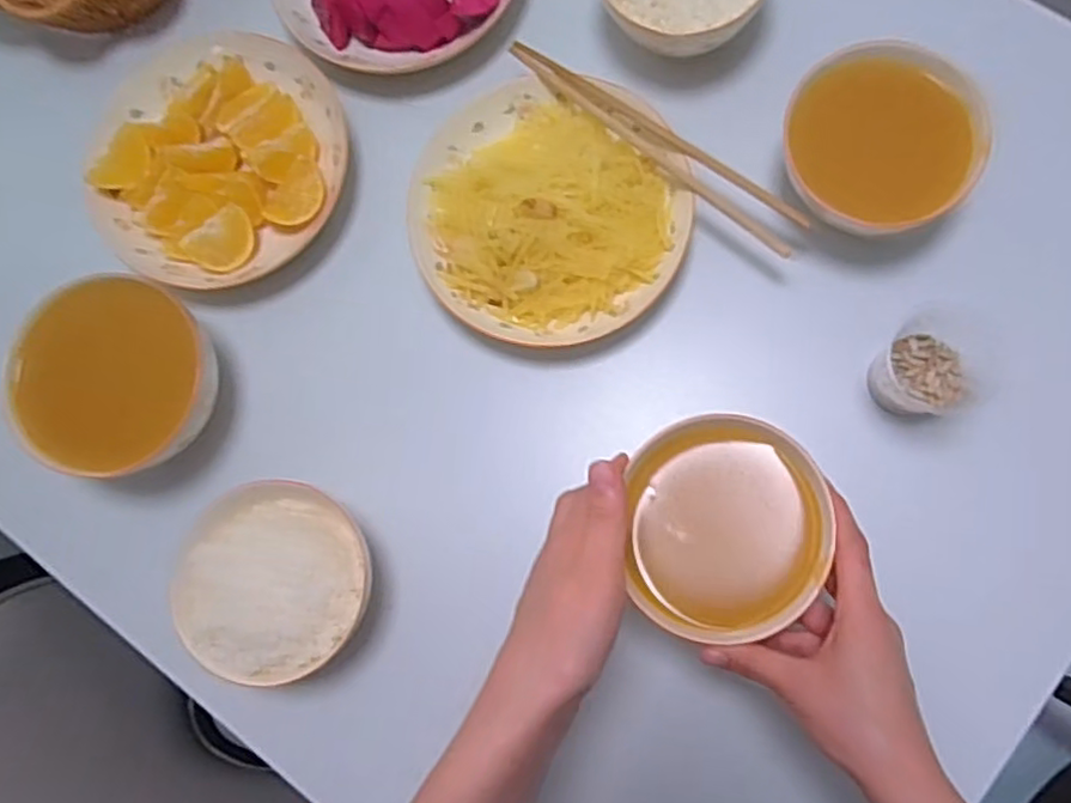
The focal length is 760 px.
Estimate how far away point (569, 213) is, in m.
0.53
